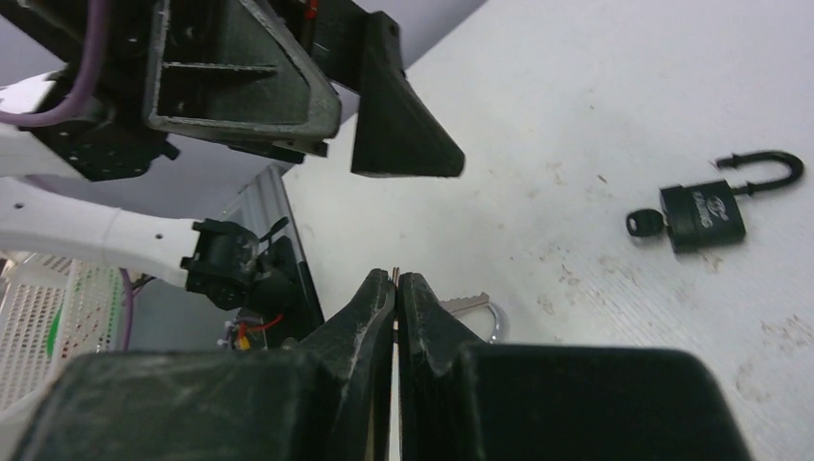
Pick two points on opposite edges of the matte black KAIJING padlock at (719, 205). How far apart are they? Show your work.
Real size ≈ 5.1 cm
Edges: (708, 183), (738, 241)
Apparent size = √((738 - 708)² + (241 - 183)²) = 65 px
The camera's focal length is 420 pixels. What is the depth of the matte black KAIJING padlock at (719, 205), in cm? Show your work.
Depth = focal length · real size / apparent size = 420 · 5.1 / 65 = 33.0 cm
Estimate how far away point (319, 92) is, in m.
0.138
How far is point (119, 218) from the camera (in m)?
0.434
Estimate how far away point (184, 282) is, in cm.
45.5
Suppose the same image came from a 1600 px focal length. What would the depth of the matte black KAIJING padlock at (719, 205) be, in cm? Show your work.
Depth = focal length · real size / apparent size = 1600 · 5.1 / 65 = 125.5 cm
